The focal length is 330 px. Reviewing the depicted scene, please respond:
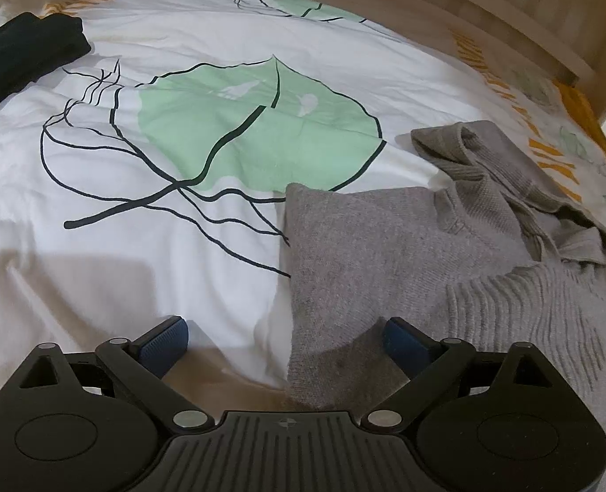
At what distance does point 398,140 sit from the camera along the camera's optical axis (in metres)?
0.290

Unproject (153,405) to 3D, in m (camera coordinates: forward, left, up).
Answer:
(0.062, 0.033, -0.036)

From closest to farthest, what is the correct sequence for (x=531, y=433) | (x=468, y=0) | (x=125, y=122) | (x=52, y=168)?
(x=531, y=433), (x=52, y=168), (x=125, y=122), (x=468, y=0)

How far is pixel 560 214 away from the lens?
26.5 centimetres

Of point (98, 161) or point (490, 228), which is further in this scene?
point (490, 228)

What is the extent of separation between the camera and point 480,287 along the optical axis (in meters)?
0.183

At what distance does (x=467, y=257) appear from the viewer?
19.7cm

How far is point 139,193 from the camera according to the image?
0.170 metres

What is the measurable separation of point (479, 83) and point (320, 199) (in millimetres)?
487

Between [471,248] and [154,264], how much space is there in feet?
0.639

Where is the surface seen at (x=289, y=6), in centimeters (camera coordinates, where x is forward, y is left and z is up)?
(50.6, 2.0, 46.0)

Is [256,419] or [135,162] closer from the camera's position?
[256,419]

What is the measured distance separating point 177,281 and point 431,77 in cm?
46.9

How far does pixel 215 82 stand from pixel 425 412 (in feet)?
1.062

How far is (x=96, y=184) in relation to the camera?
0.165 m

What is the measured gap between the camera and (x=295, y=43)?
0.380 m

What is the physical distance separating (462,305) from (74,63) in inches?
16.76

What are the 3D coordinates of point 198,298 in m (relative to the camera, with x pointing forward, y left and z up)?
(0.143, 0.048, -0.024)

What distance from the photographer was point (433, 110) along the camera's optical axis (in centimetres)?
36.3

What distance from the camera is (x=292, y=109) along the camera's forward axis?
0.283 meters

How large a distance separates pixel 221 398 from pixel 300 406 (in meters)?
0.032

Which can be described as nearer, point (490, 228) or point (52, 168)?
point (52, 168)

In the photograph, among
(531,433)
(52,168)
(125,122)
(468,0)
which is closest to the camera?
(531,433)
